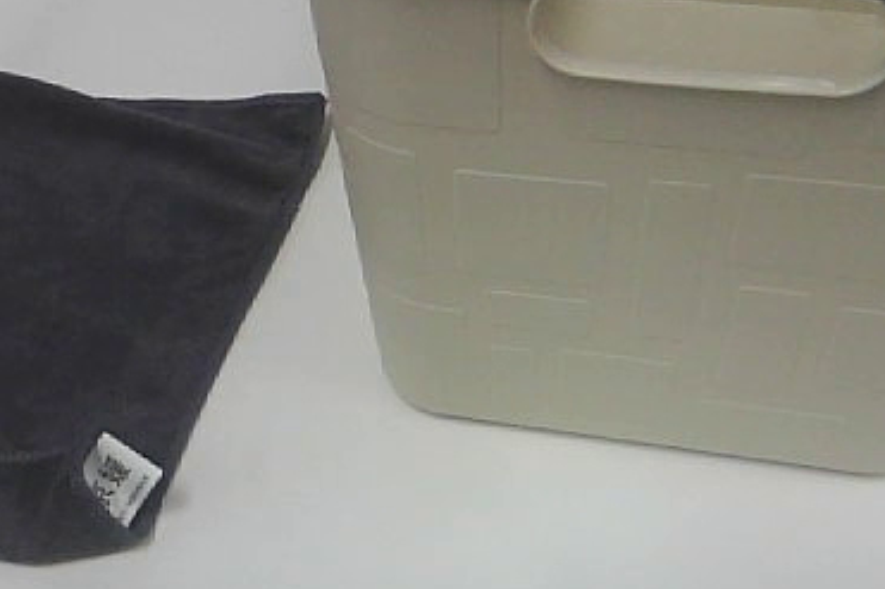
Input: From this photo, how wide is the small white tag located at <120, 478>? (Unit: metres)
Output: 0.025 metres
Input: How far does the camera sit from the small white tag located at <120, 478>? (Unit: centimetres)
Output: 43.2 centimetres
